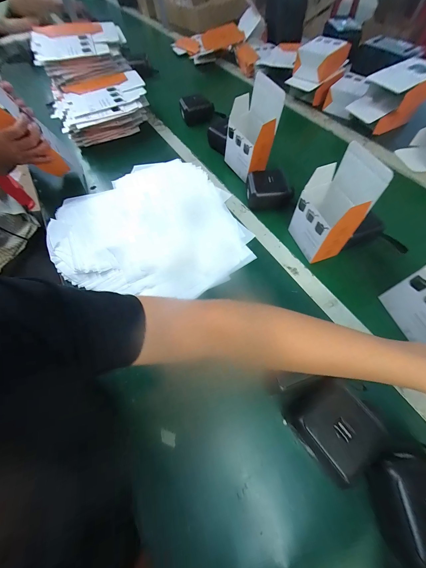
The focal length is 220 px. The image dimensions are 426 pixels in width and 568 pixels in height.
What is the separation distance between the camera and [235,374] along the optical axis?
1.130 feet

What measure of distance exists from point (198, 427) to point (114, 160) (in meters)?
0.772

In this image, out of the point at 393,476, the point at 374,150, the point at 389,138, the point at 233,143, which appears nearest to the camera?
the point at 393,476

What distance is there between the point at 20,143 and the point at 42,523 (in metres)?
0.643

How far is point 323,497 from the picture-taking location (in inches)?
10.93

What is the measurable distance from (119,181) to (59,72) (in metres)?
0.398

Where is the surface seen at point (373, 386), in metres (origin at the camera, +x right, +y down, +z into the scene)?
(0.236, 0.151, 0.318)

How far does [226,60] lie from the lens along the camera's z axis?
87.6cm

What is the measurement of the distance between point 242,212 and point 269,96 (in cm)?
22.3

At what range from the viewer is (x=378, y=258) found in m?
0.448

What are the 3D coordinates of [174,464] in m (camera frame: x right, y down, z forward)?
(-0.053, 0.249, 0.306)

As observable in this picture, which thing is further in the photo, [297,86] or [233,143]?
[297,86]

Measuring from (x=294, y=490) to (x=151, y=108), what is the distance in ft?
3.232

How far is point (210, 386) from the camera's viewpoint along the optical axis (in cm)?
34.3

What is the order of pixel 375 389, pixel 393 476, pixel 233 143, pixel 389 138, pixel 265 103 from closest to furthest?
pixel 393 476 < pixel 375 389 < pixel 265 103 < pixel 233 143 < pixel 389 138

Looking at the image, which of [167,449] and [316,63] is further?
[316,63]

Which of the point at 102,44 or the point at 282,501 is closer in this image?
the point at 282,501

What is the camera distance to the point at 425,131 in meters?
0.537

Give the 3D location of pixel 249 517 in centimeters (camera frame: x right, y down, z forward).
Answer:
(4.7, 29.2, 27.7)

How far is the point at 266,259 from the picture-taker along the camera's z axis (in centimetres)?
44.8

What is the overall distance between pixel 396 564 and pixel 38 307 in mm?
460

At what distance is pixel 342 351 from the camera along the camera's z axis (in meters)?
0.230

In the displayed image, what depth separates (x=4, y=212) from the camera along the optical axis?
2.197 ft
